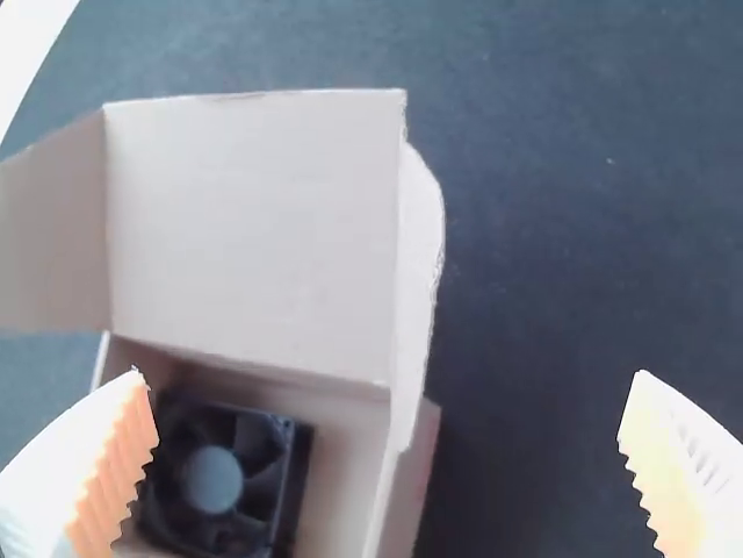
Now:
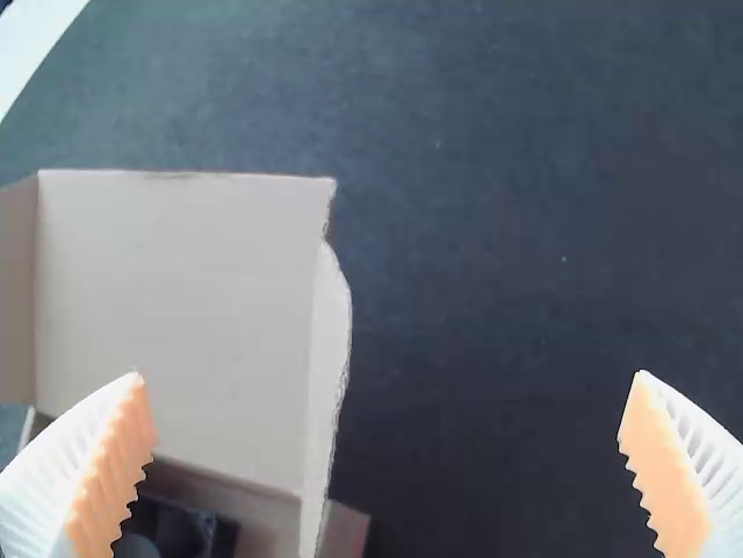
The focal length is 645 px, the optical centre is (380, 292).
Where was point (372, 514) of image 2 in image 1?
[443, 405]
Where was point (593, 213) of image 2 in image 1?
[637, 120]
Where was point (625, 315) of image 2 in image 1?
[671, 216]
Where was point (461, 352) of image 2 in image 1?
[521, 252]
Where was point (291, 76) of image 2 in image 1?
[340, 0]
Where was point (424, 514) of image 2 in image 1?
[492, 408]
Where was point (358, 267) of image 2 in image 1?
hidden
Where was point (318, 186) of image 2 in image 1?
[390, 97]
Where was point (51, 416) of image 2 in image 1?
[129, 338]
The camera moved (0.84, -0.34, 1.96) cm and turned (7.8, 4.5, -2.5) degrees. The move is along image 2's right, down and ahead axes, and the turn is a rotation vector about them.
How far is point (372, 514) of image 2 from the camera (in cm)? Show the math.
In image 1: (443, 405)
Lens distortion: too large to triangulate
Depth ~ 32.8 cm
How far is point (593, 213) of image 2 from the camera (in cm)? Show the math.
In image 1: (637, 120)
Lens distortion: too large to triangulate
Depth ~ 38.8 cm
